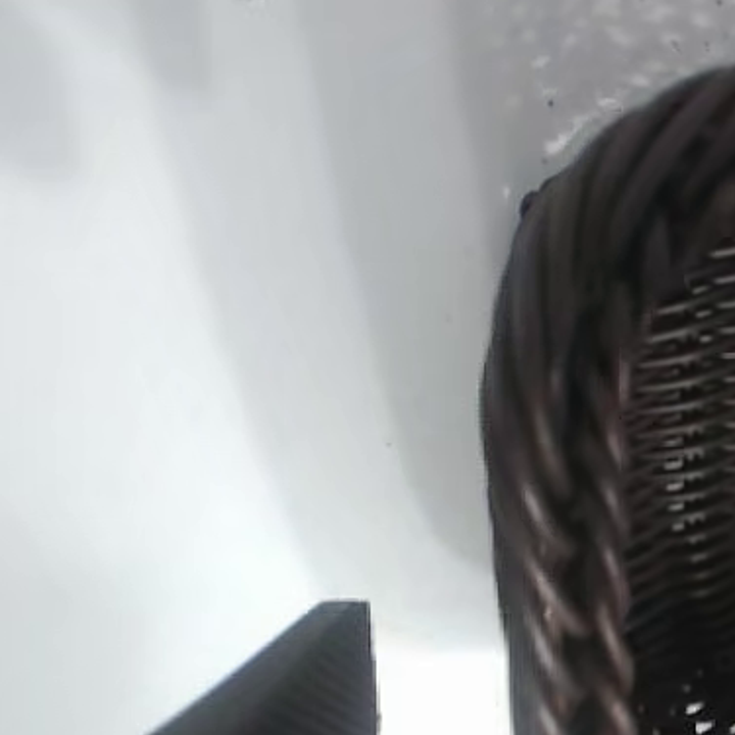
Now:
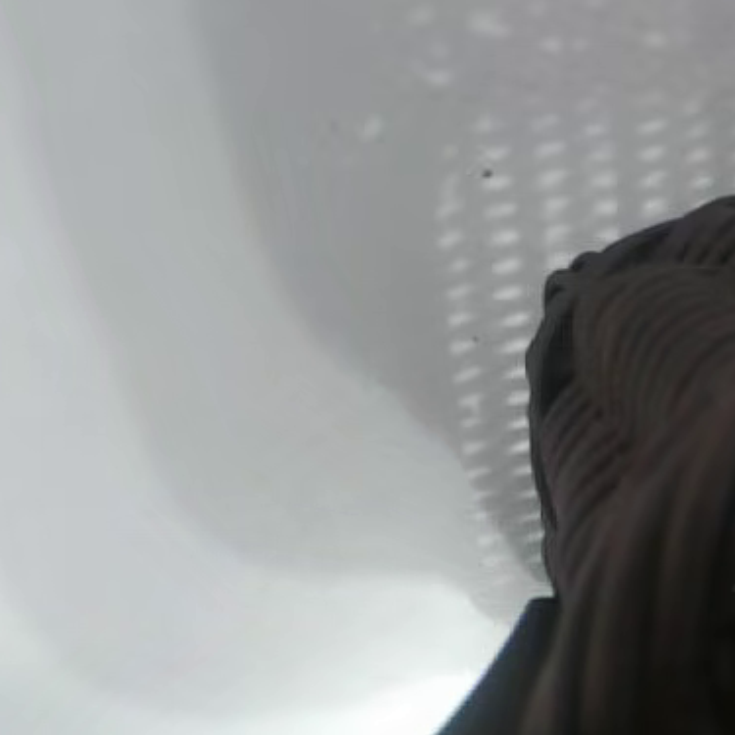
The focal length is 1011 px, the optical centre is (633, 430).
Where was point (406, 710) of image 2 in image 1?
[408, 686]
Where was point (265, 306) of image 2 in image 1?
[444, 268]
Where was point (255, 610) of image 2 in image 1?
[320, 542]
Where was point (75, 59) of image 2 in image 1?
[384, 15]
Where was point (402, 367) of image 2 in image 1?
hidden
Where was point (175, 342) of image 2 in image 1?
[359, 273]
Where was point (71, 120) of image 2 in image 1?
[360, 61]
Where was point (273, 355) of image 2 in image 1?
[432, 312]
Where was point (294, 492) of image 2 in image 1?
[399, 442]
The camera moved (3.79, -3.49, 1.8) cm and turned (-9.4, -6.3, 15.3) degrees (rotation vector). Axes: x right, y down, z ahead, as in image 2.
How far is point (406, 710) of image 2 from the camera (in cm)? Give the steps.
In image 1: (408, 686)
Lens distortion: small
Without the rotation = (408, 686) rotated by (9.4, 6.3, -15.3) degrees = (577, 547)
Disparity in x = 577 - 406 = 171 px
Pixels from centre = 577 - 633 = -56 px
Depth = (focal length * move right - pixels from centre * move ahead) / disparity = (1011 * 3.79 - (-56) * 1.8) / 171 = (3831.69 - (-100.8)) / 171 = 3932.49 / 171 = 23.0 cm
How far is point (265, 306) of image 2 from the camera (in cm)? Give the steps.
In image 1: (444, 268)
Lens distortion: small
Without the rotation = (444, 268) rotated by (9.4, 6.3, -15.3) degrees = (492, 141)
Disparity in x = 492 - 265 = 227 px
Pixels from centre = 492 - 633 = -141 px
Depth = (focal length * move right - pixels from centre * move ahead) / disparity = (1011 * 3.79 - (-141) * 1.8) / 227 = (3831.69 - (-253.8)) / 227 = 4085.49 / 227 = 18.0 cm
